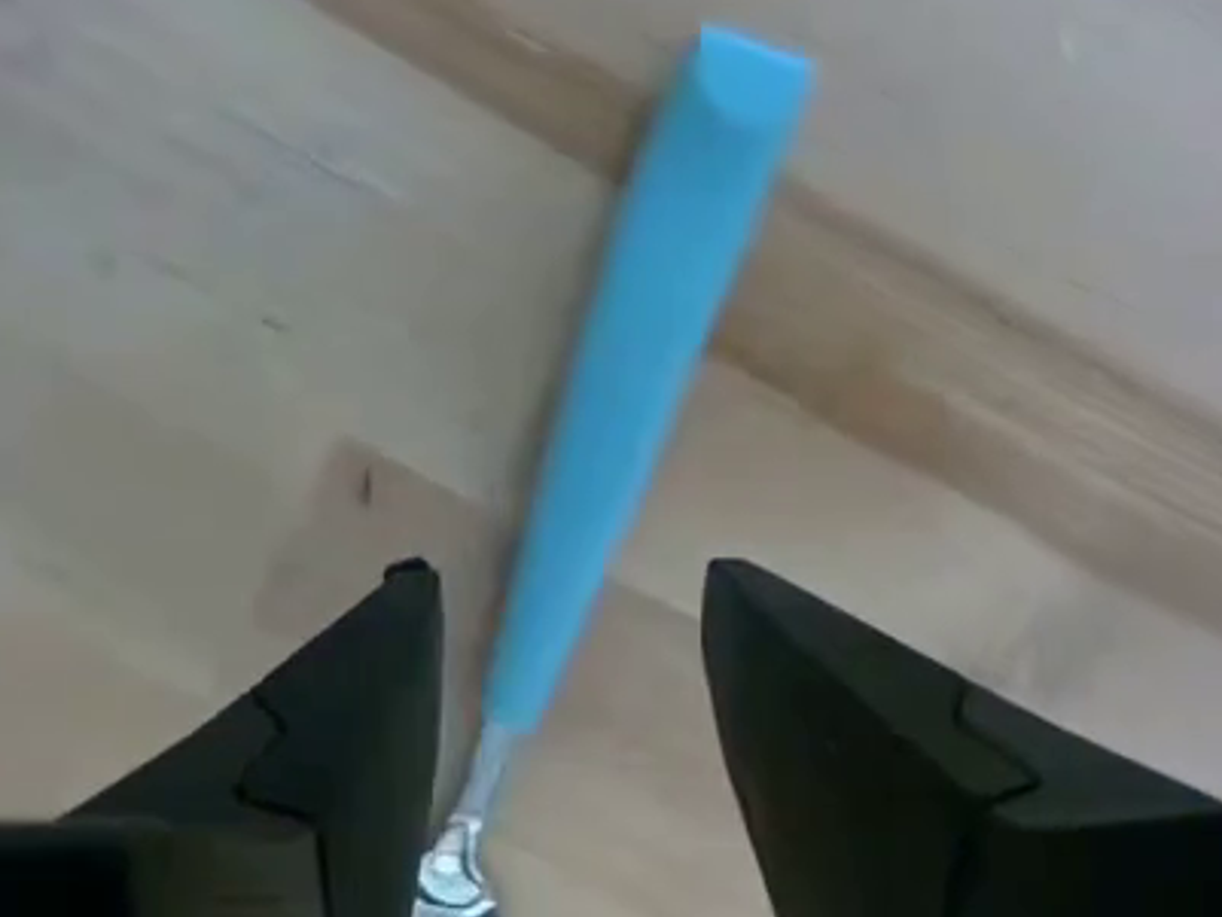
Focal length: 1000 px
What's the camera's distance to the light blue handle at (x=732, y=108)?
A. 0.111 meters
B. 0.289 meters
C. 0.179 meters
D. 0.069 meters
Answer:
A
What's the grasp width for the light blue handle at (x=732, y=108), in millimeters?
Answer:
13 millimeters
